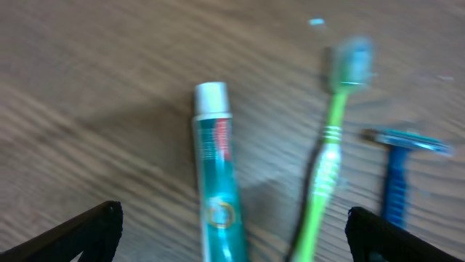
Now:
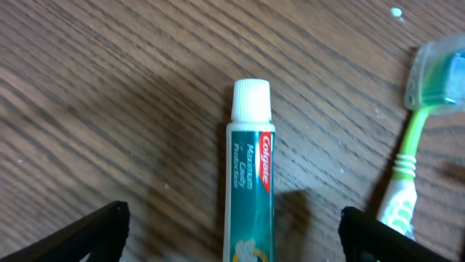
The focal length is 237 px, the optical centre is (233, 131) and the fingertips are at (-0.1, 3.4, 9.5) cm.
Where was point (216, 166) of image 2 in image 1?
[191, 149]
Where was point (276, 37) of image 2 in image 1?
[228, 50]
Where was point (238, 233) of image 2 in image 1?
[209, 192]
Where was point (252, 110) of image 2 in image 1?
[211, 104]
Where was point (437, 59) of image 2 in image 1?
[343, 54]
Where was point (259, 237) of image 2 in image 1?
[224, 192]
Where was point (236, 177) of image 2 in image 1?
[204, 152]
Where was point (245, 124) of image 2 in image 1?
[206, 114]
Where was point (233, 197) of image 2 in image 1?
[202, 167]
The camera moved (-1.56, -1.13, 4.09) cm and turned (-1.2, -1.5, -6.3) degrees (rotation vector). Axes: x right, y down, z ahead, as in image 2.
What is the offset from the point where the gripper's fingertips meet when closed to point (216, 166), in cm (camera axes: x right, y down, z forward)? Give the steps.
In image 1: (191, 149)
Lens distortion: small
With the camera's turn undone = (191, 149) rotated by (1.2, 1.5, 6.3) degrees = (196, 140)
Disparity in y = 140 - 166 = -26 px
Pixels from centre = 140 - 131 = 9 px
Depth = (focal length * move down - pixels from centre * move ahead) / disparity = (237 * (-1.13) - 9 * 4.09) / (-26) = (-267.81 - 36.81) / (-26) = -304.62 / (-26) = 11.7 cm
Right of the camera = (x - centre x) * depth / focal length = (216 - 233) * 11.7 / 237 = -0.8 cm
Down from the camera = (y - centre y) * depth / focal length = (166 - 131) * 11.7 / 237 = 1.7 cm
From the fingertips = (right, down, depth) - fingertips = (-0.8, 1.7, 11.7) - (-0.1, 3.4, 9.5) = (-0.7, -1.7, 2.2) cm
Between the fingers? no
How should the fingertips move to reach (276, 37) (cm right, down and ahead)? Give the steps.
In image 1: (228, 50)
Lens distortion: small
With the camera's turn undone = (228, 50) rotated by (1.2, 1.5, 6.3) degrees = (243, 45)
Disparity in x = 243 - 276 = -33 px
Pixels from centre = 243 - 233 = 10 px
Depth = (focal length * move right - pixels from centre * move ahead) / disparity = (237 * (-1.56) - 10 * 4.09) / (-33) = (-369.72 - 40.9) / (-33) = -410.62 / (-33) = 12.4 cm
Right of the camera = (x - centre x) * depth / focal length = (276 - 233) * 12.4 / 237 = 2.2 cm
Down from the camera = (y - centre y) * depth / focal length = (37 - 131) * 12.4 / 237 = -4.9 cm
From the fingertips = (right, down, depth) - fingertips = (2.2, -4.9, 12.4) - (-0.1, 3.4, 9.5) = (2.3, -8.3, 2.9) cm
Between the fingers? no
